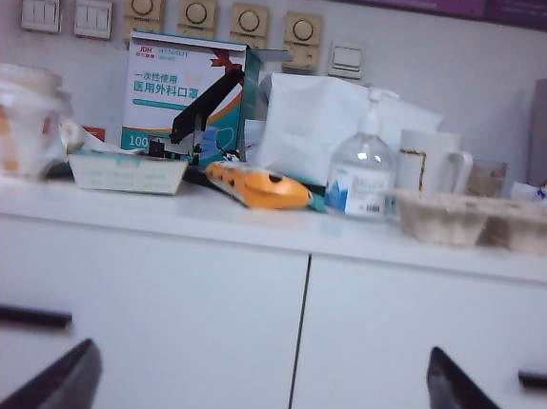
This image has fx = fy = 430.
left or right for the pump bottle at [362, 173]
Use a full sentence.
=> The pump bottle at [362, 173] lies to the gripper's right.
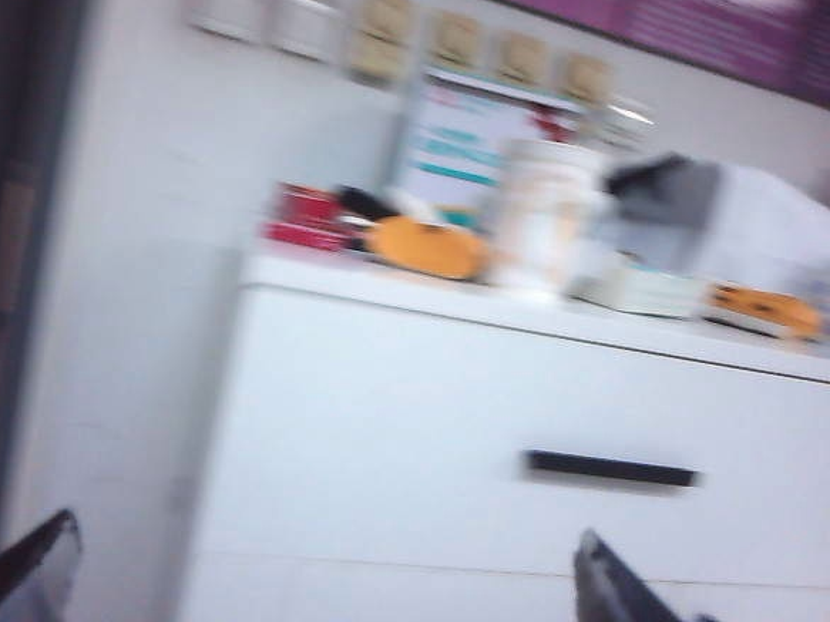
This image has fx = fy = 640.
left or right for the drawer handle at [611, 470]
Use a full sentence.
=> The drawer handle at [611, 470] lies to the gripper's right.
